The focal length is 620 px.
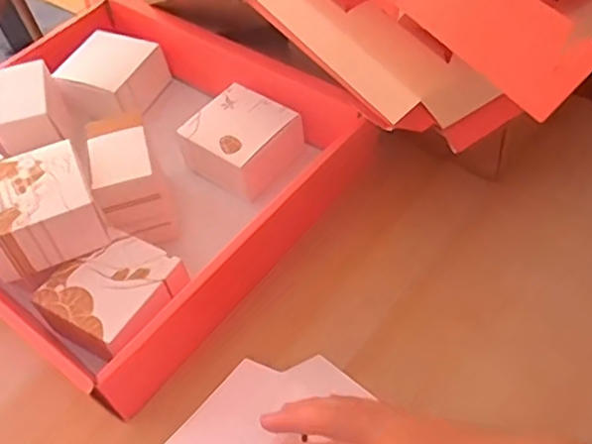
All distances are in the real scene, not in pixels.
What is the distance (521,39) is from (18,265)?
1.298 ft

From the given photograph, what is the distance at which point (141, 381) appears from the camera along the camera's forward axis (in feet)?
1.581

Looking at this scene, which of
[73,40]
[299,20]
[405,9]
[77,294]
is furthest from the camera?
[73,40]

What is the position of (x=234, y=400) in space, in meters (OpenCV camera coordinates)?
(-0.046, 0.134, 0.468)

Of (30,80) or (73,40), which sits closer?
(30,80)

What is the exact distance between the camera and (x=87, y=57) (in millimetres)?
691

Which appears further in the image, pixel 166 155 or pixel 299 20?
pixel 166 155

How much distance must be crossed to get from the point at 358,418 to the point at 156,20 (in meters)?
0.497

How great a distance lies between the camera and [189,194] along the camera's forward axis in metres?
0.629

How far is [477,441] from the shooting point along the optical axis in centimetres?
37.5

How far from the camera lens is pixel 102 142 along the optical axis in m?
0.530

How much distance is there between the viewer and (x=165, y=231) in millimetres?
563

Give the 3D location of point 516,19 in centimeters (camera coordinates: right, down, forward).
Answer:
(13.4, -12.4, 37.5)

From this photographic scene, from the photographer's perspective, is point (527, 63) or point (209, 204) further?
point (209, 204)

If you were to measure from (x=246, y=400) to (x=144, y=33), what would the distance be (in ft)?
1.435

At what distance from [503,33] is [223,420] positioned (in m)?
0.329

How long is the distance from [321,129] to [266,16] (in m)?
0.119

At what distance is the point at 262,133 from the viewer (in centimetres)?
57.2

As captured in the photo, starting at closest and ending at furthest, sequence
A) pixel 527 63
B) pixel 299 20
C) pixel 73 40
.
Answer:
1. pixel 527 63
2. pixel 299 20
3. pixel 73 40

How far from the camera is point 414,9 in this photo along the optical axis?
43.4 cm

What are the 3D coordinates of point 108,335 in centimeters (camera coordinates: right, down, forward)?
(-13.6, 8.3, 46.1)

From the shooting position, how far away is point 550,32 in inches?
14.26

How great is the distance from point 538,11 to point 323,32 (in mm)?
204
